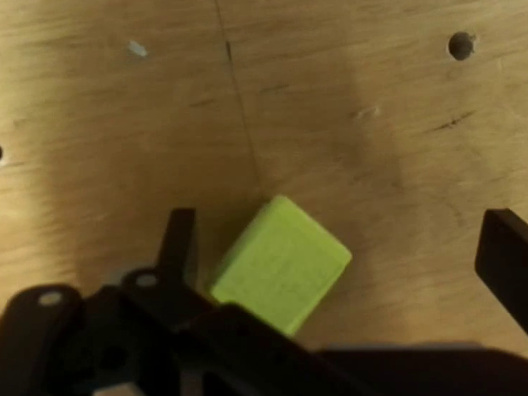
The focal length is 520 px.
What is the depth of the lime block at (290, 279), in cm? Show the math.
Physical span ~ 2.9 cm
Edge pixels: (238, 238), (320, 302)
Span in the image = sqrt((320 - 238)**2 + (302 - 238)**2) = 104 px
Distance = focal length * physical span / span in the image = 520 * 2.9 / 104 = 14.5 cm
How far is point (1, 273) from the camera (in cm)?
16.2
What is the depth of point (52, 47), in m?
0.159
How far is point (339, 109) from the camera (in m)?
0.175
